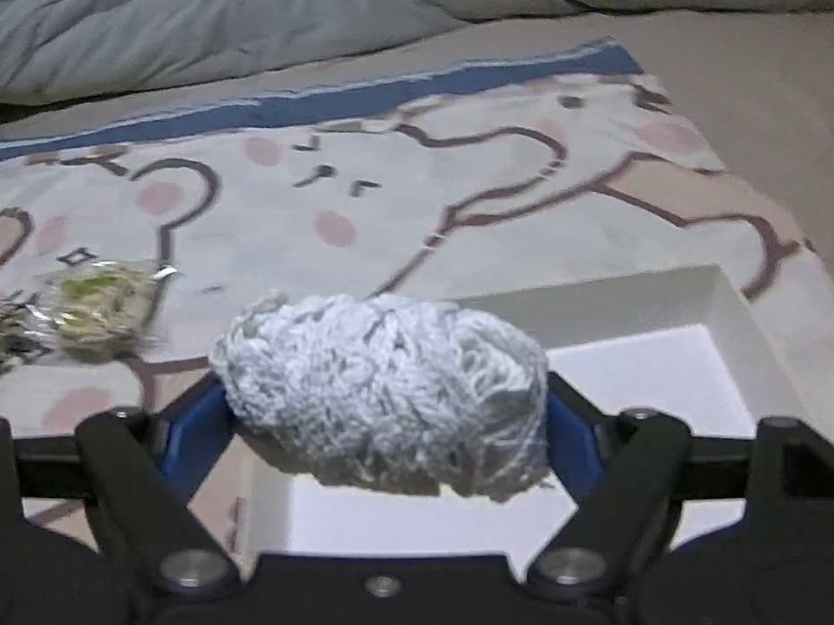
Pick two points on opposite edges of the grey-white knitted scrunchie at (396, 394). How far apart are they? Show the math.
Physical size ≈ 6.2 cm
Edge pixels: (221, 381), (545, 404)
Size in the image = √((545 − 221)² + (404 − 381)²) = 325 px
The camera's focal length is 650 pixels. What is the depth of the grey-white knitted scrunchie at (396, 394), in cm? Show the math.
Distance = focal length × physical size / size in the image = 650 × 6.2 / 325 = 12.4 cm
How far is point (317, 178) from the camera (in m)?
0.547
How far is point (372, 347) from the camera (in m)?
0.119
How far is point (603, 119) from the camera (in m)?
0.559
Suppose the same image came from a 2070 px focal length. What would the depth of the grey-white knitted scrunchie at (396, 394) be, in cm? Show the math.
Distance = focal length × physical size / size in the image = 2070 × 6.2 / 325 = 39.5 cm
